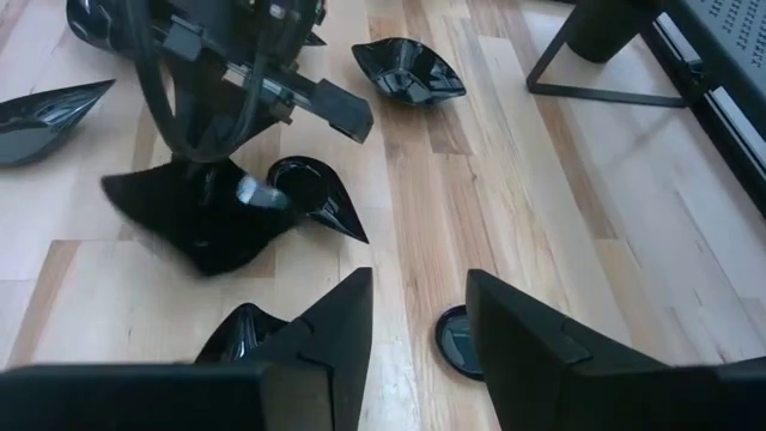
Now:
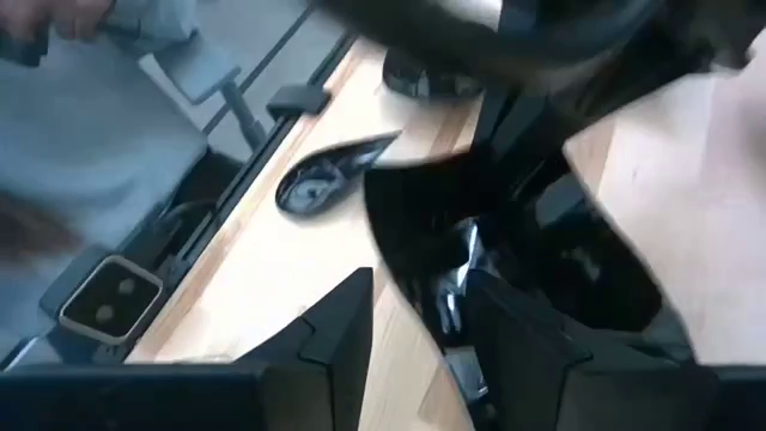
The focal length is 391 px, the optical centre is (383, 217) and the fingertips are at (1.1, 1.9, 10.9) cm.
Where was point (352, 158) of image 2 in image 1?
[66, 106]
